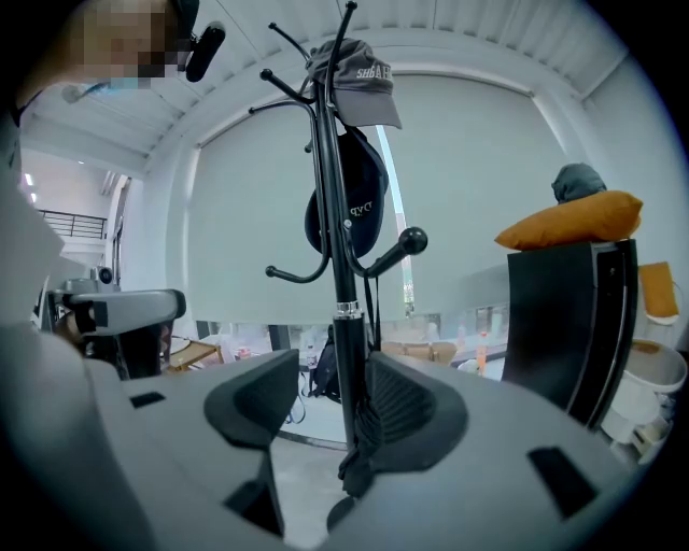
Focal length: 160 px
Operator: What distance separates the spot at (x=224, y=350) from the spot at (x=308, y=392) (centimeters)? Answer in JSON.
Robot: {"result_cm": 74.2}
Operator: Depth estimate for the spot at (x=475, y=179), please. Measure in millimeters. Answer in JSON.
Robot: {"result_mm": 679}
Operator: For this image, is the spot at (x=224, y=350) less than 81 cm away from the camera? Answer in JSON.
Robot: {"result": false}
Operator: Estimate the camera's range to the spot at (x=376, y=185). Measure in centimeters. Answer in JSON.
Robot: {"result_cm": 25.5}
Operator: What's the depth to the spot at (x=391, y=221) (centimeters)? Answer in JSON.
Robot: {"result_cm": 80.2}
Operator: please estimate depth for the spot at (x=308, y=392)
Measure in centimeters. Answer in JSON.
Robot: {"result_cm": 78.1}
